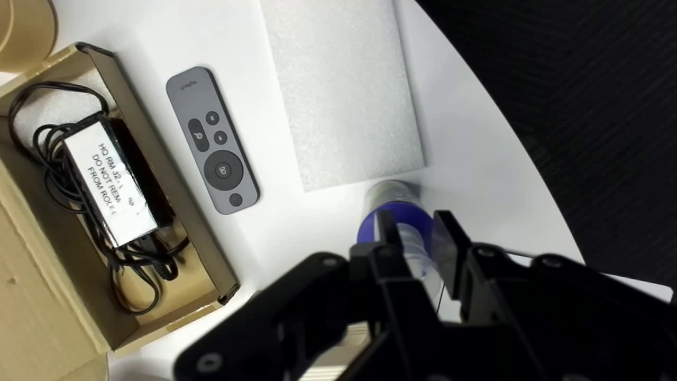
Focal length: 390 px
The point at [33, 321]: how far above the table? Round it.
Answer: 6 centimeters
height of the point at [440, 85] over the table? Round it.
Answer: 0 centimeters
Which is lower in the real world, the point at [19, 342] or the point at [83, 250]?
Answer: the point at [83, 250]
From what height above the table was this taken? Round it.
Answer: 37 centimeters
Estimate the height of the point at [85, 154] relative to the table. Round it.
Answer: 5 centimeters
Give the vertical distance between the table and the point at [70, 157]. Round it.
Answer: 5 centimeters
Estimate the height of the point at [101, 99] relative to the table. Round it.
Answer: 2 centimeters
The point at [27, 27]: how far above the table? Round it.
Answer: 3 centimeters
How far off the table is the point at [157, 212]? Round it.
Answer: 4 centimeters
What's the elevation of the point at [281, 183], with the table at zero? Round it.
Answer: 0 centimeters
